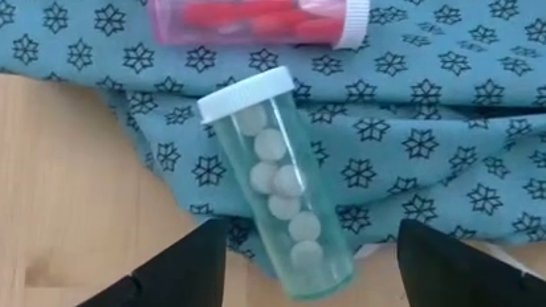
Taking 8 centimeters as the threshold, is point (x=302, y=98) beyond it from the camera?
Yep
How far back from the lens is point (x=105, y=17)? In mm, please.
137 millimeters
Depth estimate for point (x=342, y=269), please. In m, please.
0.129 meters
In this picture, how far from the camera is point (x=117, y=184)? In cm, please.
18.8 centimeters
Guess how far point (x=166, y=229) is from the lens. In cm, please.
18.2 centimeters
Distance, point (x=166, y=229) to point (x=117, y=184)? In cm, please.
3.0 centimeters
